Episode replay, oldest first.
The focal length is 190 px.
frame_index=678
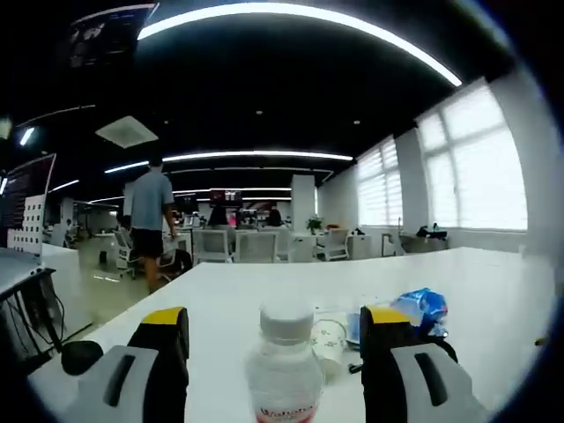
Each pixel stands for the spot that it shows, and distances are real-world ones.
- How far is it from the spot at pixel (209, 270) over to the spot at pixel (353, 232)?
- Roughly 3.15 metres
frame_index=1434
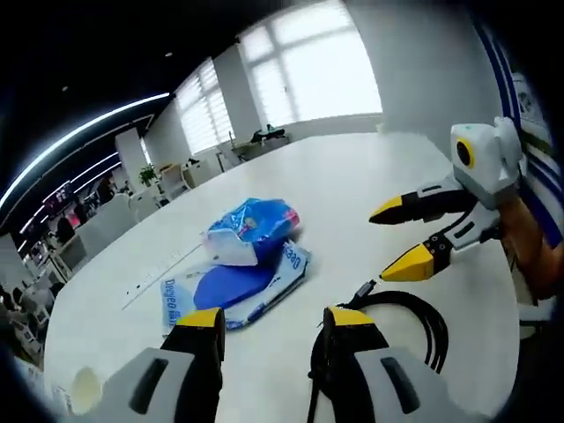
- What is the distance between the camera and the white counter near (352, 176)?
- Roughly 0.50 metres
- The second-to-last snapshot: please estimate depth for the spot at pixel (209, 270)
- Roughly 0.88 metres
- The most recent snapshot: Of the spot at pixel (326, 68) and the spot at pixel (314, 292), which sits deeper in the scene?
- The spot at pixel (326, 68)
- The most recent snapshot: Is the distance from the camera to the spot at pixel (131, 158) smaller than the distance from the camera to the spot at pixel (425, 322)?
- No
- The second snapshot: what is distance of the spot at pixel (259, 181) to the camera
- Roughly 0.68 metres
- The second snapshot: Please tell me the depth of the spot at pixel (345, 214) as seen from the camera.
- Roughly 0.34 metres
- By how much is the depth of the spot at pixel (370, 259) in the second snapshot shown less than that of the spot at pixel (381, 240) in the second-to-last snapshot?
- 2.92 metres
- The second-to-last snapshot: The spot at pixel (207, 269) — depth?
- Roughly 0.90 metres
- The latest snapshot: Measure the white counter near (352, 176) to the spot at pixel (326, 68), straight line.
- Roughly 1.98 metres
